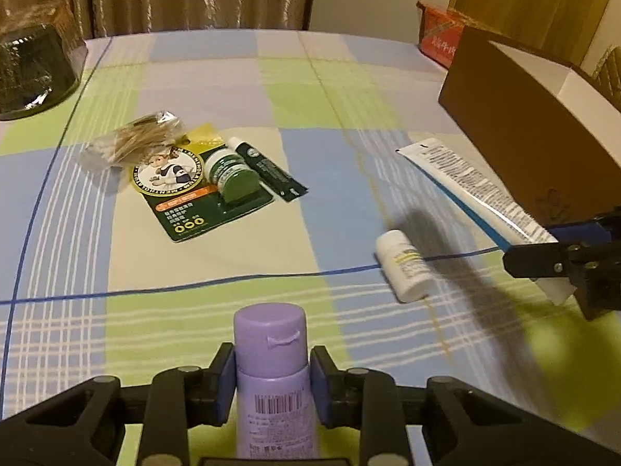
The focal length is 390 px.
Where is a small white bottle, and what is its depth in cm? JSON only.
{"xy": [408, 273], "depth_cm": 23.9}
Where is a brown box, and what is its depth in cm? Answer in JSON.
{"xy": [567, 154], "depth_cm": 25.9}
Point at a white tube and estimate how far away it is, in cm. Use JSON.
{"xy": [492, 203], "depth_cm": 19.2}
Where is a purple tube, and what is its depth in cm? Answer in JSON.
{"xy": [276, 414], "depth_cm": 13.1}
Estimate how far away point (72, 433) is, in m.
0.064
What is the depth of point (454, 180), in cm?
20.2
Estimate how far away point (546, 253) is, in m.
0.163
